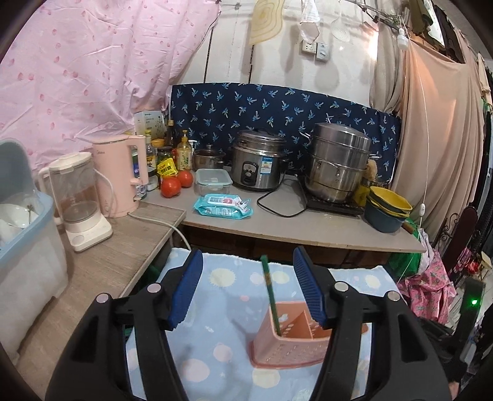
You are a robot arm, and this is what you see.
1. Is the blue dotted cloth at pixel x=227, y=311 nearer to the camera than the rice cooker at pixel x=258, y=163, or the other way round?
the blue dotted cloth
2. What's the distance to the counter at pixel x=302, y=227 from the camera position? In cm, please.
65 cm
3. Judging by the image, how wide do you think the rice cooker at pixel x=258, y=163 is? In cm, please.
23 cm
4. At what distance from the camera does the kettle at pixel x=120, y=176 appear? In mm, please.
470 mm
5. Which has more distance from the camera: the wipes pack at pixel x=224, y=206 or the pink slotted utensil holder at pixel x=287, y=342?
the wipes pack
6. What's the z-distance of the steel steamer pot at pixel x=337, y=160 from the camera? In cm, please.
69 cm
